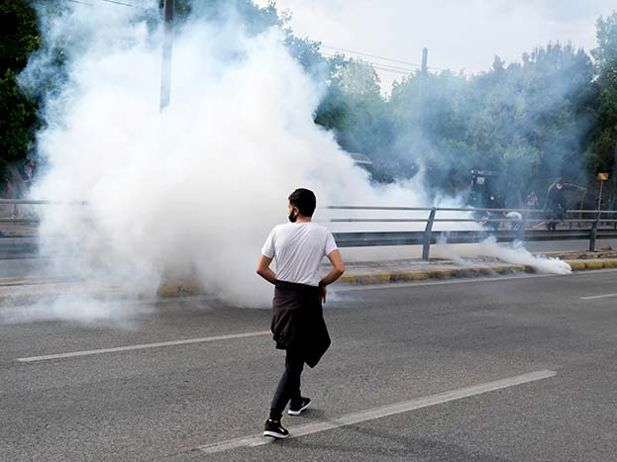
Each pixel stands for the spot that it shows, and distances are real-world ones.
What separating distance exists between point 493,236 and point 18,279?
10385mm

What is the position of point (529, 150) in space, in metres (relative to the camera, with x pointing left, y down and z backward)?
(-5.74, -2.09, -19.25)

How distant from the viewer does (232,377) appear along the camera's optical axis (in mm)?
6090

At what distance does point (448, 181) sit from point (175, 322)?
14.5m

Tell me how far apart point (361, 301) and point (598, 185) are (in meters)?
28.6

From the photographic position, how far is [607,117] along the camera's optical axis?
20.0 meters

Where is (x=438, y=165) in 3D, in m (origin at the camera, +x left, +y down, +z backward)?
(-3.61, -1.82, -20.56)

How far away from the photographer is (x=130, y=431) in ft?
15.1

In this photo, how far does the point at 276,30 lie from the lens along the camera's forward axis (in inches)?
453

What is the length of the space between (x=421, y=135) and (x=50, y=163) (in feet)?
35.0

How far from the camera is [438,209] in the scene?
573 inches

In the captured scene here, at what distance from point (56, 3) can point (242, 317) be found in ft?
23.0

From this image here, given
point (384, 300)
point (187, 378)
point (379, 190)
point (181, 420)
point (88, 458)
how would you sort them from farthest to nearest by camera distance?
point (379, 190), point (384, 300), point (187, 378), point (181, 420), point (88, 458)

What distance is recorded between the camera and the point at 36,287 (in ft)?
31.1

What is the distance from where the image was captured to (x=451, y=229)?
59.5 ft

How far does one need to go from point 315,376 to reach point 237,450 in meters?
1.90

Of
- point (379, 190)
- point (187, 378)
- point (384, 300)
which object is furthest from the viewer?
point (379, 190)

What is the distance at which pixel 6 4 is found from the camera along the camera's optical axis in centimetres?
1940

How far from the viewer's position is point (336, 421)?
5.10 metres

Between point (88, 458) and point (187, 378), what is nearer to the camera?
point (88, 458)

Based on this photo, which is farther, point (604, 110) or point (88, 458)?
point (604, 110)

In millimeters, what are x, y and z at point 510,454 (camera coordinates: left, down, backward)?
(-1269, 1406, -4645)

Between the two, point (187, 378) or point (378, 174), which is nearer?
point (187, 378)
